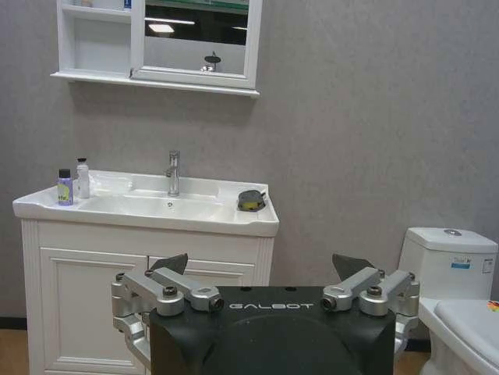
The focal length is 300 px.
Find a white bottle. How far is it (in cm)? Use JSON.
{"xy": [82, 169], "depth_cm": 110.0}
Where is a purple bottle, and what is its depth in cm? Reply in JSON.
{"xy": [65, 183], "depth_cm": 100.2}
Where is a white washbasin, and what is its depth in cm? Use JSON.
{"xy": [130, 199], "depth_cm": 123.5}
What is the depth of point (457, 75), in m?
1.277
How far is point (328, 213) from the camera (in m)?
1.394
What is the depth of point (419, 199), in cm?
137.3
